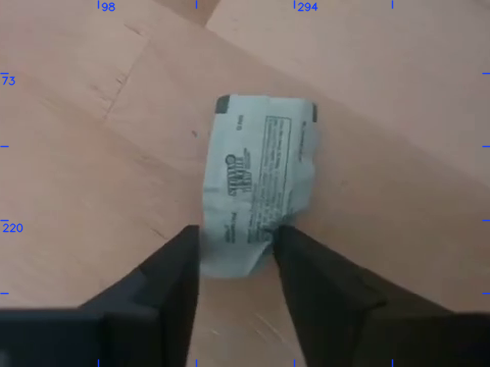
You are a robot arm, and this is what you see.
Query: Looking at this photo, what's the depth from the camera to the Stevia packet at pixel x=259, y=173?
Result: about 9.5 cm
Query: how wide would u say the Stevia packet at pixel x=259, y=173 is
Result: about 3.2 cm
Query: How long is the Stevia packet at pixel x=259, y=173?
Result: about 5.3 cm
